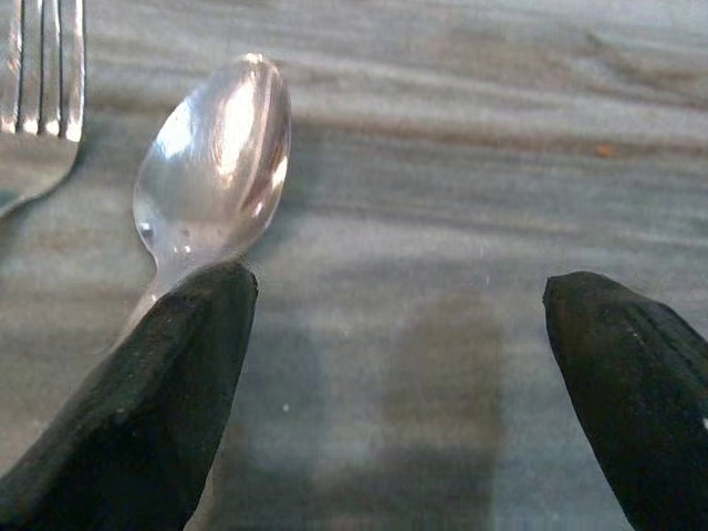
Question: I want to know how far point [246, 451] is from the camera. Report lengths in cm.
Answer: 9.5

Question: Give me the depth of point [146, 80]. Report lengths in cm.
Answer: 14.8

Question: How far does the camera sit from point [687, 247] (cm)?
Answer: 14.0

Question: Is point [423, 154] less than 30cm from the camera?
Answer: yep

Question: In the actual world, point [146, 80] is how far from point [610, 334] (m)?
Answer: 0.153

